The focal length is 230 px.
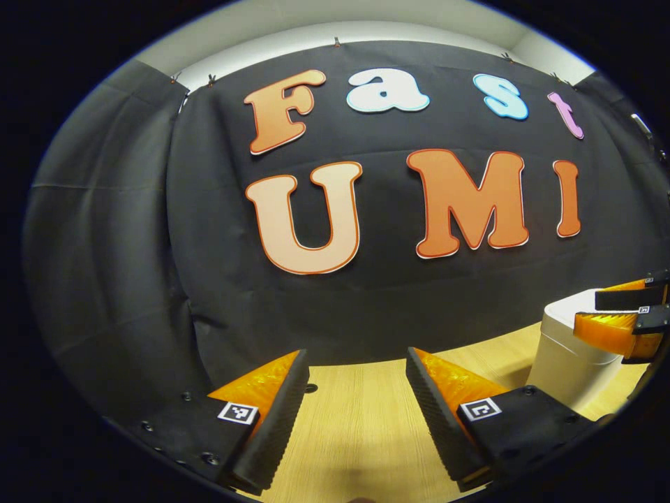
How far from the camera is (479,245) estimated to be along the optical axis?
1.398 ft

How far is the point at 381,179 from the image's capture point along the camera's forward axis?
17.10 inches

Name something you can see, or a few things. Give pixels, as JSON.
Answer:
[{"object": "white desktop garbage bin", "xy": [569, 363]}]

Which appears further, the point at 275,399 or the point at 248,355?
the point at 248,355

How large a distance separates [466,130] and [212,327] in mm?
839

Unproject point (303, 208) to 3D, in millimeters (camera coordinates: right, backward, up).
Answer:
(-69, -469, 105)

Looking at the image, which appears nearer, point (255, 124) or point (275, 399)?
point (275, 399)

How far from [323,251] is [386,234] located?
0.139 metres

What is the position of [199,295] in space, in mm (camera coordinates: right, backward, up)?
(-343, -477, -120)

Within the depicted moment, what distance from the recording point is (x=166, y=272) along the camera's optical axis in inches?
17.47

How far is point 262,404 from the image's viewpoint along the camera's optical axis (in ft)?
0.240

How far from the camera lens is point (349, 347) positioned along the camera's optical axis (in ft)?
1.631

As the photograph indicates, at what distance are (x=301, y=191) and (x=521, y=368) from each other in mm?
730

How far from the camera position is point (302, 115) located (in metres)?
0.442

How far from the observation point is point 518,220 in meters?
0.406

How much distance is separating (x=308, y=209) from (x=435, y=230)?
0.273 meters

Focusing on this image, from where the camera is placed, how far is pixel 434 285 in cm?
45.5

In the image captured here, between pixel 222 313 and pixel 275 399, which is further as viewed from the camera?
pixel 222 313
